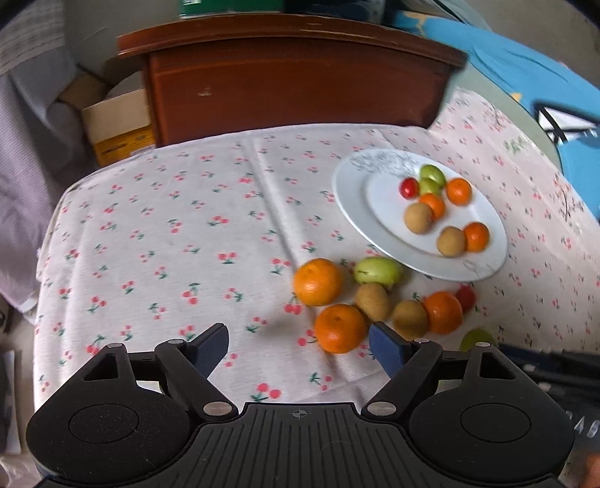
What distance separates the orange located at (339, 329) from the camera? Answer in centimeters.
16.8 centimetres.
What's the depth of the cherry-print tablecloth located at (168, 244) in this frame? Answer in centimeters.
22.5 centimetres.
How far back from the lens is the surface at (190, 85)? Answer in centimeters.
26.7 centimetres.
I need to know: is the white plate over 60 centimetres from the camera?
No.
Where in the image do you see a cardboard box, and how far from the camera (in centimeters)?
(116, 124), 35.4 centimetres
